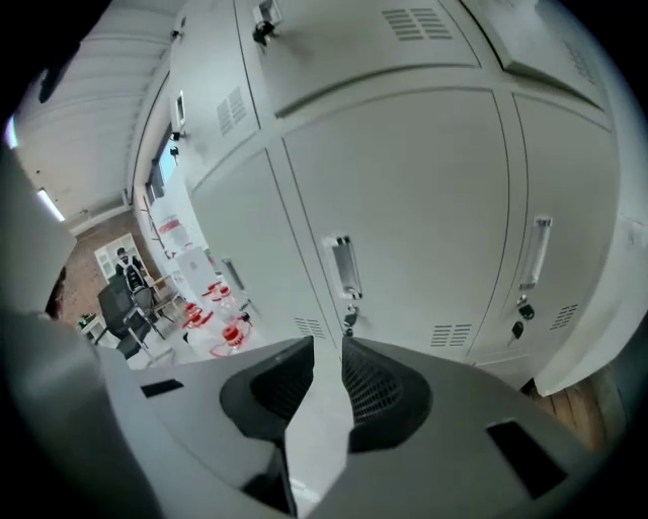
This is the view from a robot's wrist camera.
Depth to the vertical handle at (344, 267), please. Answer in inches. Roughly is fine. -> Roughly 10 in.
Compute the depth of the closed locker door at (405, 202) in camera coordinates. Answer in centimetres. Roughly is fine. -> Roughly 17 cm.
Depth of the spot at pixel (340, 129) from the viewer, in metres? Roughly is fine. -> Roughly 0.16 m.
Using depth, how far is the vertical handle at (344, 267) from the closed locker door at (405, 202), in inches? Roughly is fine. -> Roughly 5 in.
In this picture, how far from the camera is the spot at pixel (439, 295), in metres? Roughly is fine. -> Roughly 0.21 m.
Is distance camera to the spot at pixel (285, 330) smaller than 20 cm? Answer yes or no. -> No.
